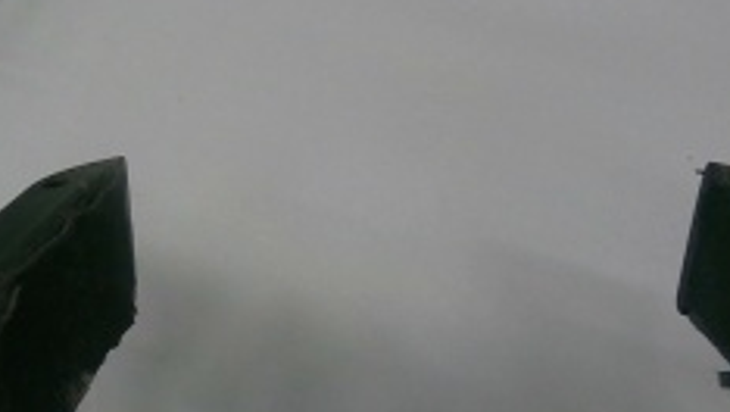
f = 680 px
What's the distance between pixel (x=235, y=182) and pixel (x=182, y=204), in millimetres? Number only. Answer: 13
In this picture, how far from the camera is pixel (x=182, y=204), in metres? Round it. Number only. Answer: 0.15
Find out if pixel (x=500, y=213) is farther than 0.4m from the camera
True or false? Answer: false
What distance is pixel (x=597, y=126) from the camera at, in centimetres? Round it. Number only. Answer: 18
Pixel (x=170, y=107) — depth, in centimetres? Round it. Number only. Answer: 17
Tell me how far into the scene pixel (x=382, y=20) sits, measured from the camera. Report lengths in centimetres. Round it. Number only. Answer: 20
